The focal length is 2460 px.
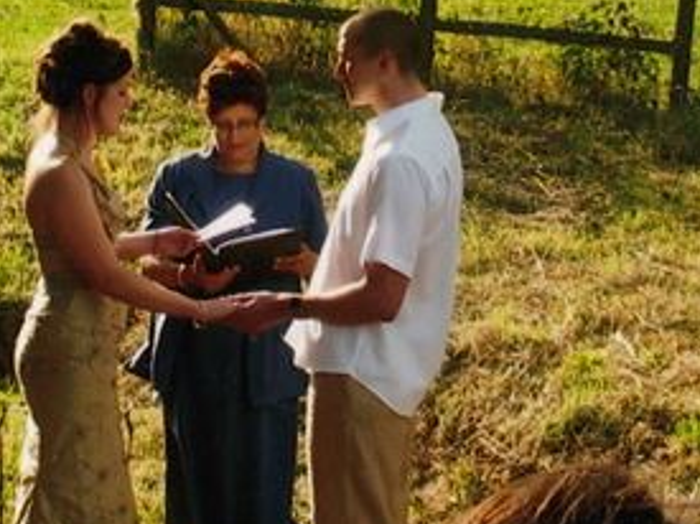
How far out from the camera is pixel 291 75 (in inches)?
638

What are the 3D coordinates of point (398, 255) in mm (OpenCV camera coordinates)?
(117, -16, 6031)

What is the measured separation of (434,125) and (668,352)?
15.2ft

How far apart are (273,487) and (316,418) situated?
0.96 metres

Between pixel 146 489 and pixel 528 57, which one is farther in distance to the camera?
pixel 528 57

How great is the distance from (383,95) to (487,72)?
1051 cm

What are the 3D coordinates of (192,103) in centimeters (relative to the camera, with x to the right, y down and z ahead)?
(-98, -99, 1522)

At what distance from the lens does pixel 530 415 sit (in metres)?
9.62

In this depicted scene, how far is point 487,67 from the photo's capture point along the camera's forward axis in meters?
16.7

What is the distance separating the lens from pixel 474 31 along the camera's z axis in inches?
648

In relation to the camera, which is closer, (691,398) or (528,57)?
(691,398)

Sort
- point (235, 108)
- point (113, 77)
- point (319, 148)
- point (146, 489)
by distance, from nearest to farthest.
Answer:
1. point (113, 77)
2. point (235, 108)
3. point (146, 489)
4. point (319, 148)

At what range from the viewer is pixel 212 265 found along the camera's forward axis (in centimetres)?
692

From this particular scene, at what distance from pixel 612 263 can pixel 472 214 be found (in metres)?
1.25

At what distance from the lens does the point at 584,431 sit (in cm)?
955

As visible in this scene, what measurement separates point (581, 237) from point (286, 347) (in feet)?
19.8

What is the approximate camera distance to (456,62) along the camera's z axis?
16668 millimetres

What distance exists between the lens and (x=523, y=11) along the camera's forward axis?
18100 mm

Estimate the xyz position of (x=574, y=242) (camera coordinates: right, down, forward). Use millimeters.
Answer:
(1155, -99, 12848)

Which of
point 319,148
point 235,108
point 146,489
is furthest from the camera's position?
point 319,148

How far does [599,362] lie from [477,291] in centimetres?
129

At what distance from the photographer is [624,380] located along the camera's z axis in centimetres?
1015

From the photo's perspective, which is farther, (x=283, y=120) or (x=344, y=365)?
(x=283, y=120)
